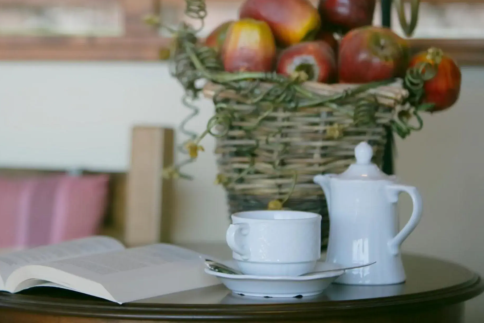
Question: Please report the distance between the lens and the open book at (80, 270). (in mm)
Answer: 1318 millimetres

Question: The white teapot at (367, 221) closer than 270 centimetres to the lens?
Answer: Yes

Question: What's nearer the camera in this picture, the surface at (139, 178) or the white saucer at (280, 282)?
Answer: The white saucer at (280, 282)

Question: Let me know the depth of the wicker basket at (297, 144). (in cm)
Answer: 144.6 centimetres

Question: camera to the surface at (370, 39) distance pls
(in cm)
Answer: 146.8 centimetres

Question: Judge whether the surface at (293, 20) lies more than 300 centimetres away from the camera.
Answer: No

